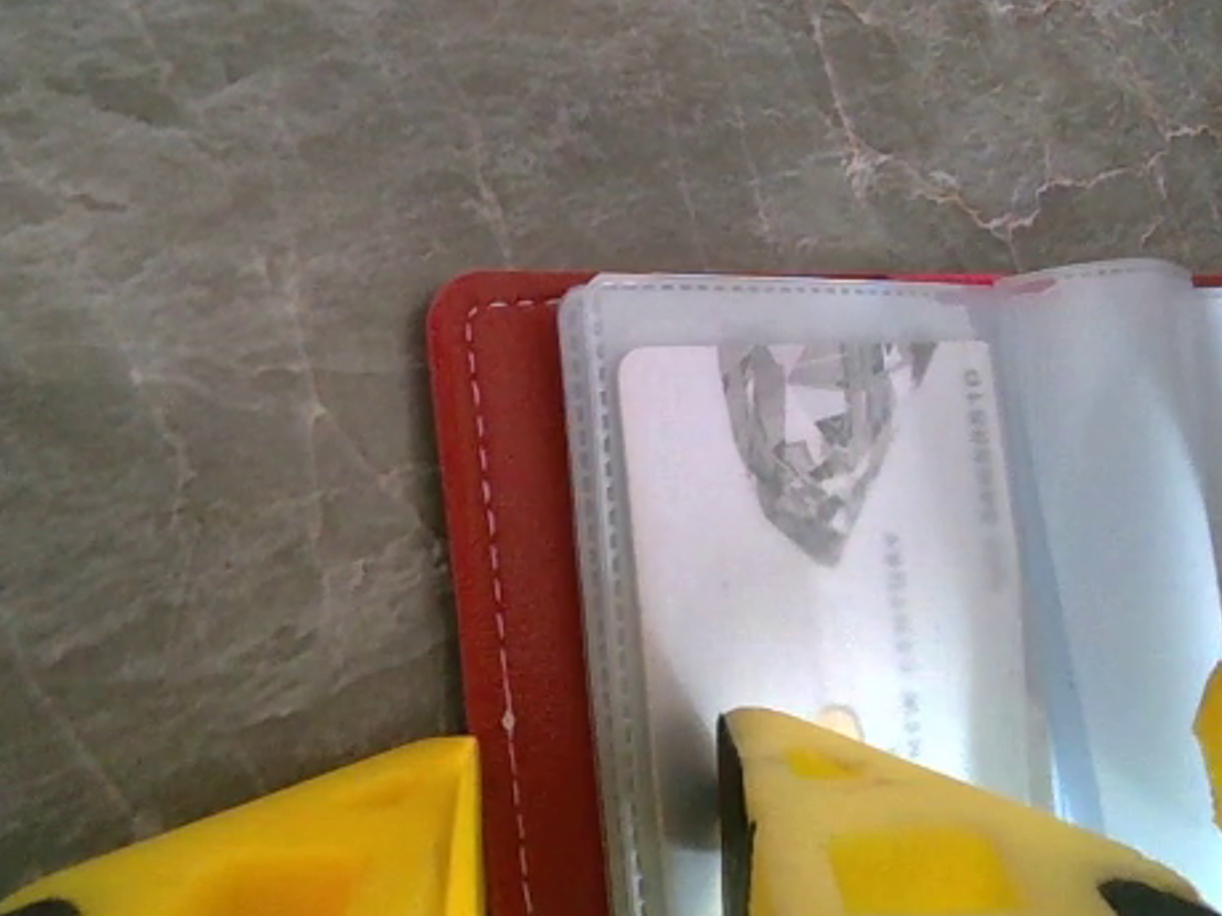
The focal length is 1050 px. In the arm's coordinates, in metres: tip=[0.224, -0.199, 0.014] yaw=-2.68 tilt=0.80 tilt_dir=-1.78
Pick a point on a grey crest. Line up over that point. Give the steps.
Grey crest: pixel (823, 541)
Where the gripper would land: (610, 770)
Error right in the image: about 0.021 m
Error up in the image: about 0.021 m
Image right, in the arm's axes = (cos(yaw), sin(yaw)) = (cos(-2.68), sin(-2.68)) = (-0.895, -0.445)
Image up, in the arm's axes = (-sin(yaw), cos(yaw)) = (0.445, -0.895)
Move = error right * image right + error up * image up = 0.021 * (-0.895, -0.445) + 0.021 * (0.445, -0.895) = (-0.009, -0.028) m
Target = tip + move = (0.224, -0.199) + (-0.009, -0.028) = (0.215, -0.227) m
Length of the move = sqrt((-0.009)^2 + (-0.028)^2) = 0.029 m
Lined up before the move (within 0.02 m)? 0.029 >= 0.02, so no
